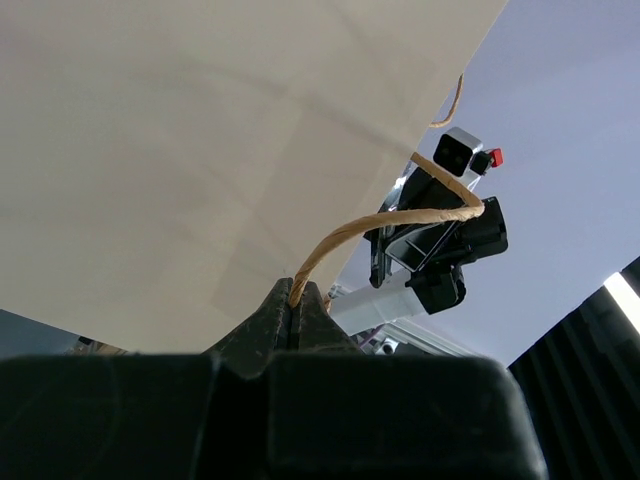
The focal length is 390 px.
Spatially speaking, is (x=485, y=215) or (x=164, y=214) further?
(x=485, y=215)

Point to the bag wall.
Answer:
[200,141]

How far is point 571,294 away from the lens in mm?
870

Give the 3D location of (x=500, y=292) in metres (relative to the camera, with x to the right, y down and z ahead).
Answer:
(0.431, 0.111, 0.894)

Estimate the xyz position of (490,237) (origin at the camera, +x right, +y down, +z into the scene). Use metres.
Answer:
(0.221, -0.008, 0.486)

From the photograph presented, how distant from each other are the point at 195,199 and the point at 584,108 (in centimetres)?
74.1

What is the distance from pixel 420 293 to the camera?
536mm

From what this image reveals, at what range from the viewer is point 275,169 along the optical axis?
0.183 metres

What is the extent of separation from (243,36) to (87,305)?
0.156 metres

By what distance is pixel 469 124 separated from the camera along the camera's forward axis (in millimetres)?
710

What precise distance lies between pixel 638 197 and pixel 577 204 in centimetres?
10.3

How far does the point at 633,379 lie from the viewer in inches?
75.84

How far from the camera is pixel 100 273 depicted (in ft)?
0.658

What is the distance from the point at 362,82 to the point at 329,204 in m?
0.056

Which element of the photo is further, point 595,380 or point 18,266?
point 595,380

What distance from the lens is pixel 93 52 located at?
6.62 inches

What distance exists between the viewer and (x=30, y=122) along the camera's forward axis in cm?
17.7
